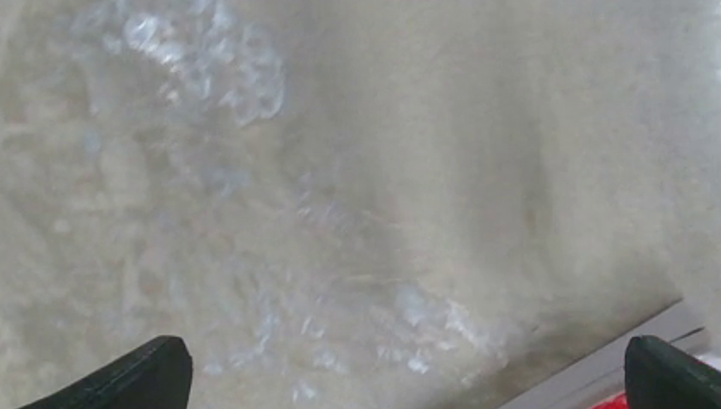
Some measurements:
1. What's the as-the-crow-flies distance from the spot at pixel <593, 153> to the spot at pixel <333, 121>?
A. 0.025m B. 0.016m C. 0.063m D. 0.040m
C
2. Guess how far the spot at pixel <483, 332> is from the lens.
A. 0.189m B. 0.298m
A
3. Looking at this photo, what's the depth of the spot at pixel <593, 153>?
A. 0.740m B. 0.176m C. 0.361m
B
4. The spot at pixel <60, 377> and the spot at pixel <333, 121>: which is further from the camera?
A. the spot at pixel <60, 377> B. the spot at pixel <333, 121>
A
